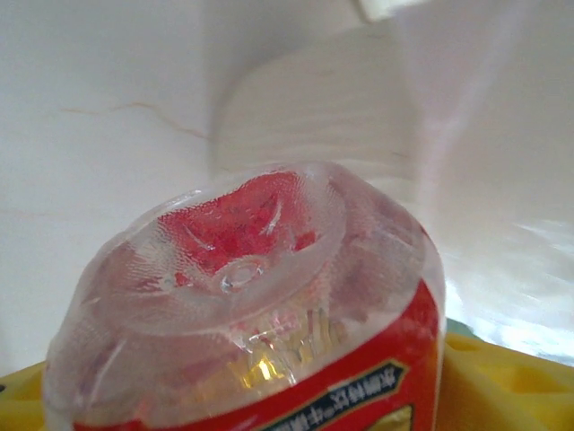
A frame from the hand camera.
Prompt: Give an estimate of the distance between the surface at x=142, y=65 and the surface at x=326, y=145. Round it. Answer in a sentence.
Response: distance from the surface at x=142, y=65 to the surface at x=326, y=145 is roughly 16cm

Prompt: Estimate the real-world distance between the surface at x=455, y=55 and the surface at x=51, y=258. Round it. Answer in a sentence.
Response: Taking depth into account, the surface at x=455, y=55 and the surface at x=51, y=258 are 27cm apart.

Prompt: In the actual world, the surface at x=326, y=13 is how far from the surface at x=166, y=13? Round it. Answer in a sentence.
Response: The distance from the surface at x=326, y=13 to the surface at x=166, y=13 is 23cm.

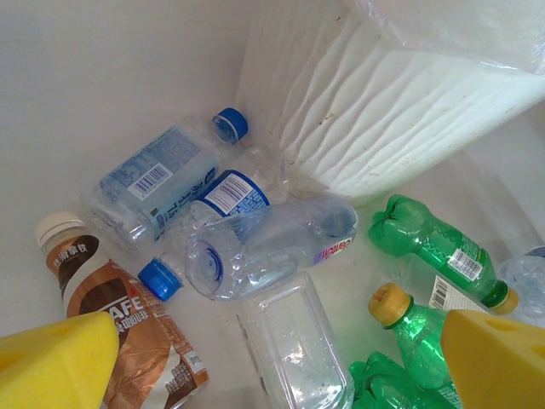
Prompt: Give an estimate of the distance between the surface at x=3, y=313 and the surface at x=413, y=257. Round it. Answer in a sentence.
Response: distance from the surface at x=3, y=313 to the surface at x=413, y=257 is roughly 34cm

Prompt: Estimate the real-world distance between the surface at x=46, y=88 and the surface at x=65, y=141. Round it. Answer in a sentence.
Response: Taking depth into account, the surface at x=46, y=88 and the surface at x=65, y=141 are 6cm apart.

Prompt: In the actual world, the surface at x=155, y=235 is how far from the surface at x=421, y=60? Round it. Answer in a sentence.
Response: The distance from the surface at x=155, y=235 to the surface at x=421, y=60 is 22cm.

